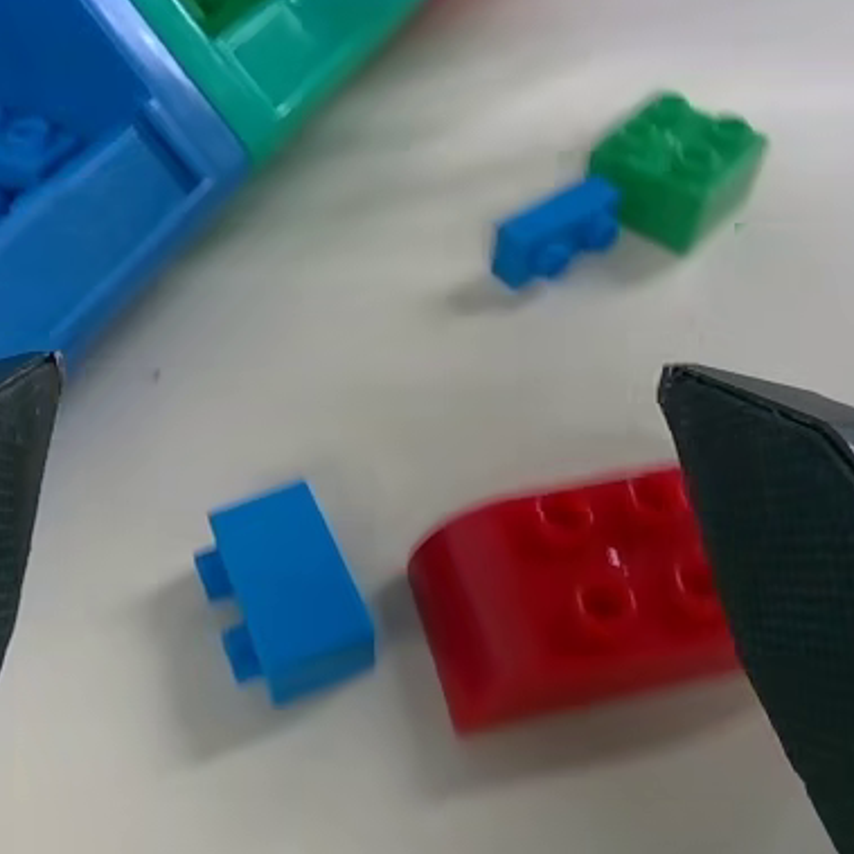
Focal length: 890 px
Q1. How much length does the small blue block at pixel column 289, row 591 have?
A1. 35 mm

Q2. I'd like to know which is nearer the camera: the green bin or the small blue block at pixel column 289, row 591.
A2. The small blue block

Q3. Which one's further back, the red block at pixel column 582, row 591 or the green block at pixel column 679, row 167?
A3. The green block

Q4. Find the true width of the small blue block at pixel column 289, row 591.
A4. 20 mm

